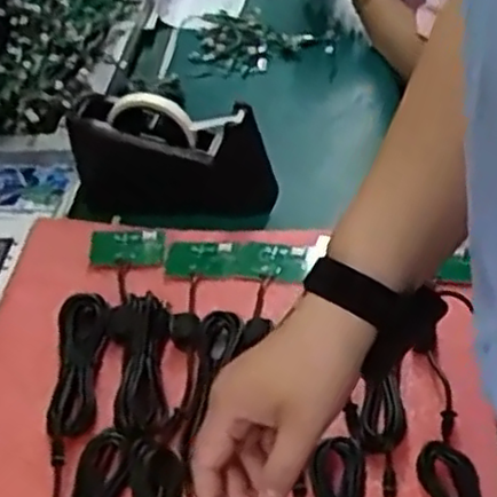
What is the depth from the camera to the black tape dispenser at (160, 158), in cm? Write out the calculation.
Edges: (73, 158), (268, 158)
Physical size across the view ~ 19.8 cm
Size in pixels = 268 - 73 = 195 px
Focal length ~ 790 px
Distance from the camera = focal length * physical size / size in pixels = 790 * 19.8 / 195 = 80.2 cm
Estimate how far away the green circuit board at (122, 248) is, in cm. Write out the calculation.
Edges: (90, 248), (165, 247)
Physical size across the view ~ 7.3 cm
Size in pixels = sqrt((165 - 90)**2 + (248 - 247)**2) = 75 px
Distance from the camera = focal length * physical size / size in pixels = 790 * 7.3 / 75 = 76.9 cm
